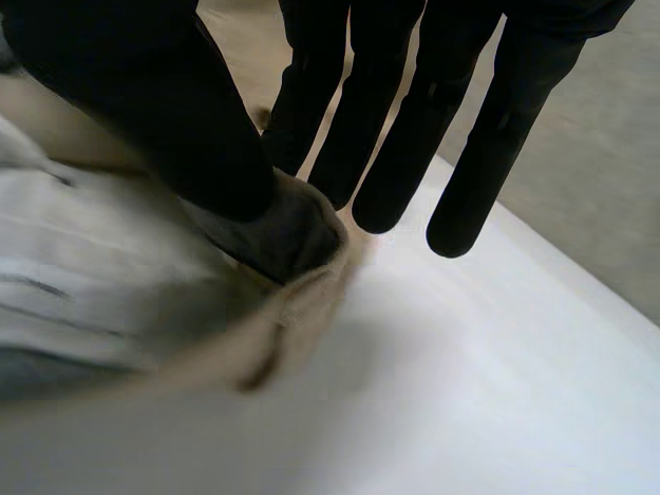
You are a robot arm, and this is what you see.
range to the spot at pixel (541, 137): 24 in
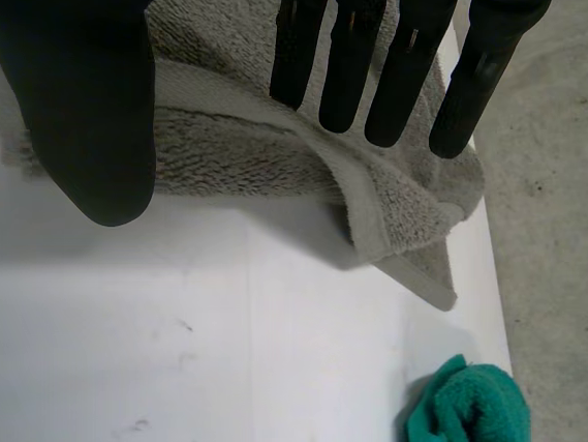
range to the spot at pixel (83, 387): 5 in
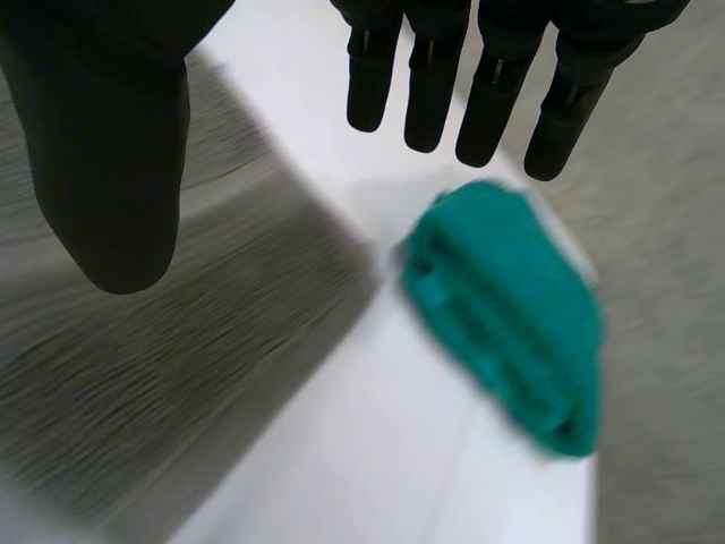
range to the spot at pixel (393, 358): 10 in
